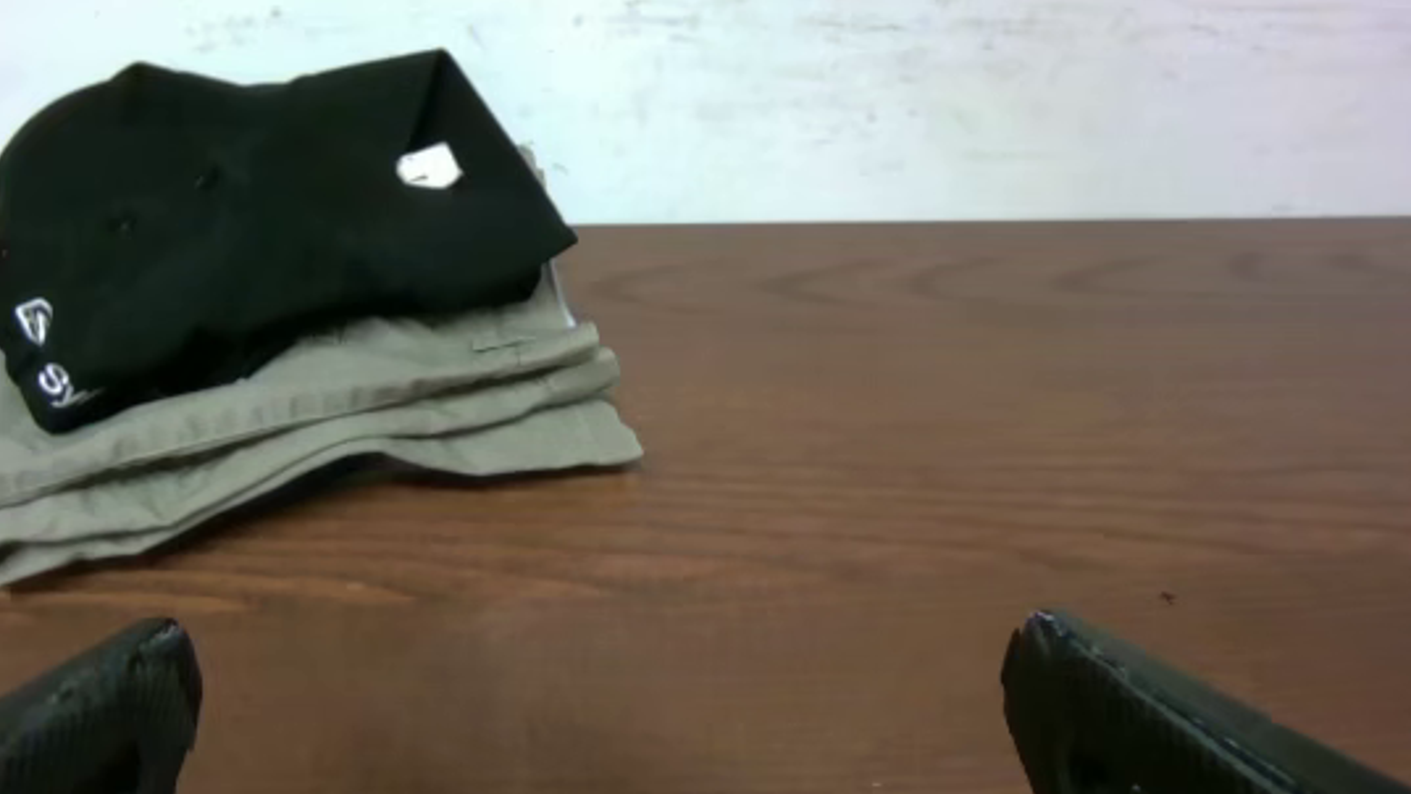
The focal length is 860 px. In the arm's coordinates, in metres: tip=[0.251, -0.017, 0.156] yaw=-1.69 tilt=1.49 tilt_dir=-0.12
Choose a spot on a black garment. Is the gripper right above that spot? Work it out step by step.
Black garment: at (211, 224)
Spot straight below the gripper: below the image
Gap right in the image ≈ -0.153 m
Gap up in the image ≈ 0.247 m
Image right, in the arm's axes = (cos(yaw), sin(yaw)) = (cos(-1.69), sin(-1.69)) = (-0.119, -0.993)
Image up, in the arm's axes = (-sin(yaw), cos(yaw)) = (0.993, -0.119)
Move = gap right · image right + gap up · image up = -0.153 · (-0.119, -0.993) + 0.247 · (0.993, -0.119) = (0.263, 0.123) m
New position = tip + move = (0.251, -0.017) + (0.263, 0.123) = (0.514, 0.106) m
Distance to move = √(0.263² + 0.123²) = 0.290 m
Lined up (within 0.02 m)? 0.290 ≥ 0.02, so no
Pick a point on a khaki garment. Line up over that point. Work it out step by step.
Khaki garment: at (461, 395)
Spot straight below the gripper: below the image
Gap right in the image ≈ -0.056 m
Gap up in the image ≈ 0.232 m
Image right, in the arm's axes = (cos(yaw), sin(yaw)) = (cos(-1.69), sin(-1.69)) = (-0.119, -0.993)
Image up, in the arm's axes = (-sin(yaw), cos(yaw)) = (0.993, -0.119)
Move = gap right · image right + gap up · image up = -0.056 · (-0.119, -0.993) + 0.232 · (0.993, -0.119) = (0.237, 0.028) m
New position = tip + move = (0.251, -0.017) + (0.237, 0.028) = (0.488, 0.011) m
Distance to move = √(0.237² + 0.028²) = 0.239 m
Lined up already (within 0.02 m)? 0.239 ≥ 0.02, so no
